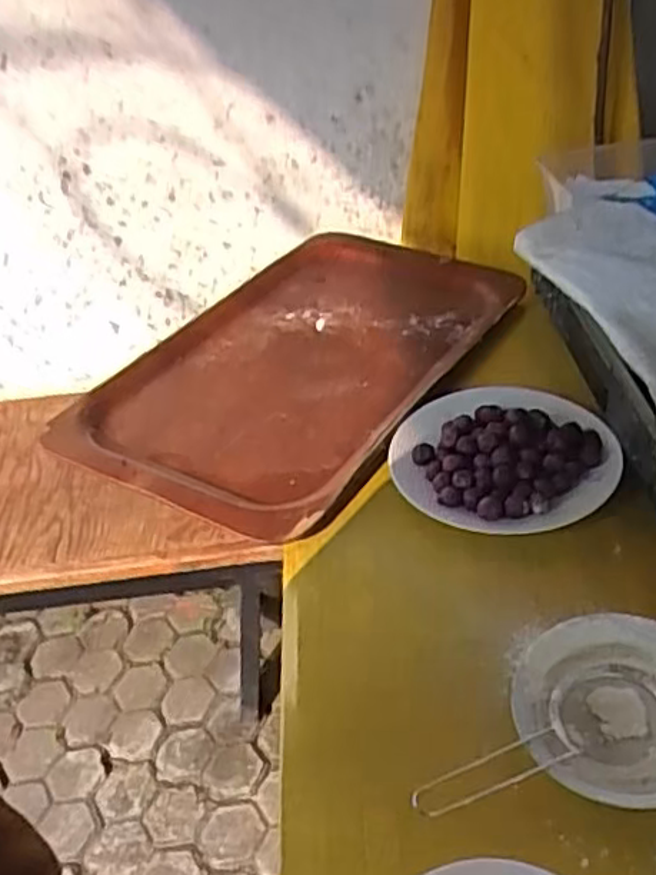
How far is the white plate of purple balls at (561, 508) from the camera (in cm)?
75.6
